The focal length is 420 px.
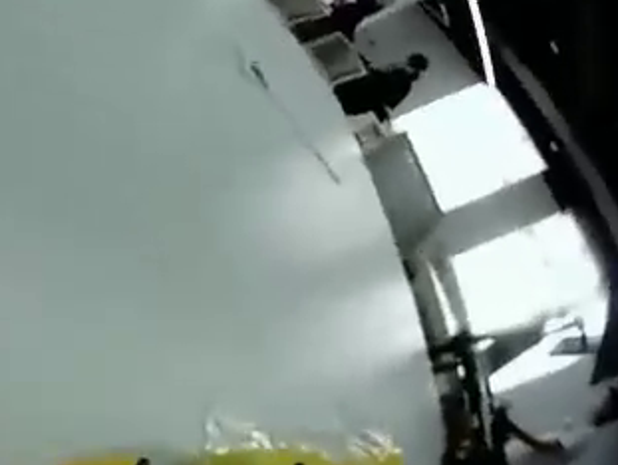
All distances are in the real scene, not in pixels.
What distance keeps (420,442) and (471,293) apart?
4479 mm

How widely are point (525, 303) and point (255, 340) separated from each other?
4.929 meters

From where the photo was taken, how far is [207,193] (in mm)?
256

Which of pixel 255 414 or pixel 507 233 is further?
pixel 507 233

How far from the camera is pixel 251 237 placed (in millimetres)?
291

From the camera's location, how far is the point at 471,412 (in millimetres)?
951

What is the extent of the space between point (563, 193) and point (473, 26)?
2380mm

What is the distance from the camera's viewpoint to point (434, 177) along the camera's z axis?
5281 mm

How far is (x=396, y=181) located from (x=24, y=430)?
5.485 ft

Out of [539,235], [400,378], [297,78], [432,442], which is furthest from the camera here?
[539,235]

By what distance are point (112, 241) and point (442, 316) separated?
227.3 centimetres

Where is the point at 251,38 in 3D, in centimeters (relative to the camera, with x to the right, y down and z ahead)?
(-7.4, -29.1, 58.0)

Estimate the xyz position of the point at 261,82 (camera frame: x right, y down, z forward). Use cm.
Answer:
(-5.4, -18.9, 50.5)

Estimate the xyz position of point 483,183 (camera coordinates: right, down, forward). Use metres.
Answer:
(2.243, -0.633, 5.011)

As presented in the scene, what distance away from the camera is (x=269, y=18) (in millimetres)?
858

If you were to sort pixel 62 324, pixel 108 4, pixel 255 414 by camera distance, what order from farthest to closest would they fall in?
pixel 108 4
pixel 255 414
pixel 62 324

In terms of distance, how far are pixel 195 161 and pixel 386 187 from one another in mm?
1475

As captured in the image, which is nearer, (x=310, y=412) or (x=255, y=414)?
(x=255, y=414)

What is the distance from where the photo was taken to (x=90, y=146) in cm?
17.1

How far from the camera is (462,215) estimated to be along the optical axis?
16.440ft

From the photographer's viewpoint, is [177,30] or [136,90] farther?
[177,30]

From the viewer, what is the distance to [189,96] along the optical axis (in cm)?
29.3

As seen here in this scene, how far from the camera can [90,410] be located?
0.118 metres
